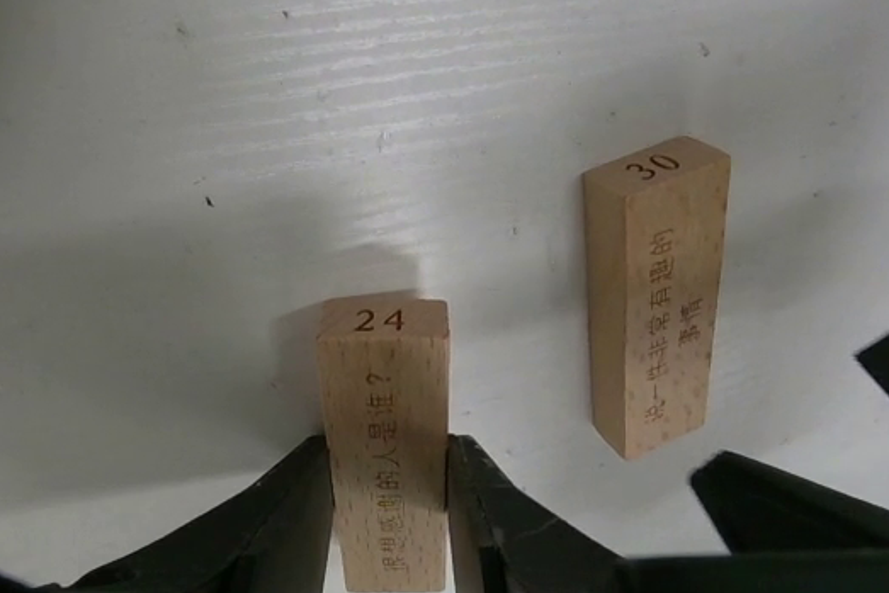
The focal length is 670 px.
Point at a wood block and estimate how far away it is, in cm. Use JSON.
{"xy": [655, 203], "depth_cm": 12.6}
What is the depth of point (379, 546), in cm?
15.3
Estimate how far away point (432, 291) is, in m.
0.14
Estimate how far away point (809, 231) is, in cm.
16.6
